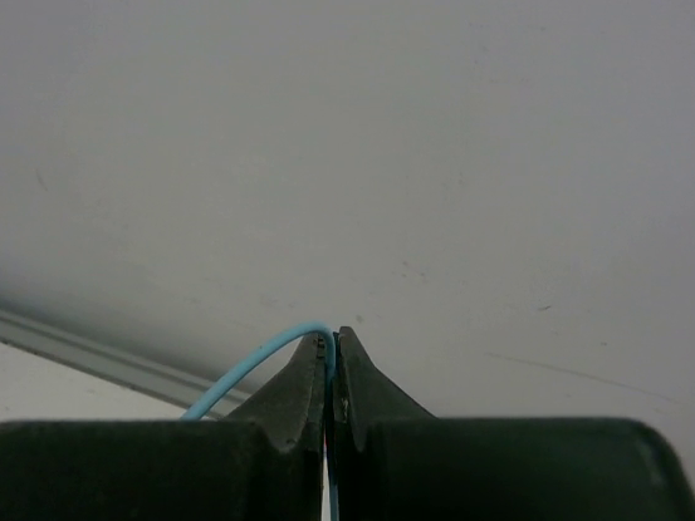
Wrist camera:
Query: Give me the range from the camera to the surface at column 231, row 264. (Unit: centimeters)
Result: about 53.2 cm
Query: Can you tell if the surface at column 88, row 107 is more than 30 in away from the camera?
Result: no
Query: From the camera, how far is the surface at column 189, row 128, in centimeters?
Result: about 46.2 cm
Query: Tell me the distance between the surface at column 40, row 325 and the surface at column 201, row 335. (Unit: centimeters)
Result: about 25.0 cm
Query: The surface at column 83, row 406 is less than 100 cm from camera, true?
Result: yes
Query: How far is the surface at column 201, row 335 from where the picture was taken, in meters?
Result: about 0.604 m
